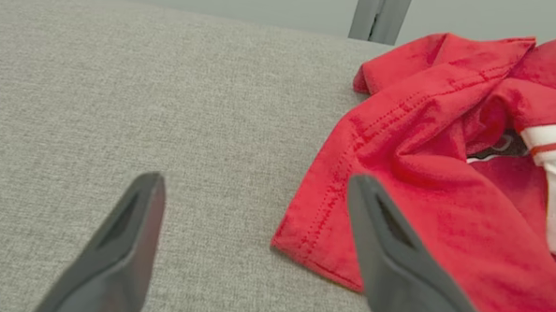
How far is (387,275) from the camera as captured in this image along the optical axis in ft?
0.263

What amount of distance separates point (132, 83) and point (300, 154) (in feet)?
0.378

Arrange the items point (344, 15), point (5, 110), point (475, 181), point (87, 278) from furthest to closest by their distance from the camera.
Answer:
1. point (344, 15)
2. point (5, 110)
3. point (475, 181)
4. point (87, 278)

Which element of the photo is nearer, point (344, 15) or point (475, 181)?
point (475, 181)

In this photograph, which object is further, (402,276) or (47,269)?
(47,269)

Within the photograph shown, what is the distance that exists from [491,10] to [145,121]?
62.1 centimetres

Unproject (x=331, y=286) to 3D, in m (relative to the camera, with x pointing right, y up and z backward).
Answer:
(0.022, -0.055, -0.191)

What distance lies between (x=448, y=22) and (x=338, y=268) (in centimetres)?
61.5

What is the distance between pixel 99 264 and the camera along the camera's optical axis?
0.248 feet

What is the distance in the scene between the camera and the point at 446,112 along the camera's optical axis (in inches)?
9.01

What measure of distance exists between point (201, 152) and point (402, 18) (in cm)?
55.5

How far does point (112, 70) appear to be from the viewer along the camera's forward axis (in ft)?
0.935

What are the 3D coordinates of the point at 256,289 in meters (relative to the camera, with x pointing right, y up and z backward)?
(-0.009, -0.054, -0.184)

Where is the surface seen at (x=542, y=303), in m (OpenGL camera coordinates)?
(0.106, -0.059, -0.187)

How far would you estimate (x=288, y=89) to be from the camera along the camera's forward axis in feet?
0.999

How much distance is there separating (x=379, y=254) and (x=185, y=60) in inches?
10.21

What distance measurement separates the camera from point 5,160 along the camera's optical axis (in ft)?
0.691

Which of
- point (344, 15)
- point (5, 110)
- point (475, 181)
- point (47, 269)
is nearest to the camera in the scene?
point (47, 269)

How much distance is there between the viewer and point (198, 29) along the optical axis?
14.48 inches

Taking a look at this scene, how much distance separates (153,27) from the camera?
35.5 centimetres

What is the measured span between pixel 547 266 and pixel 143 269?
0.570ft

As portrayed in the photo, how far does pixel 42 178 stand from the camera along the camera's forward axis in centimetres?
20.6

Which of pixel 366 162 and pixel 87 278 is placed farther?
pixel 366 162
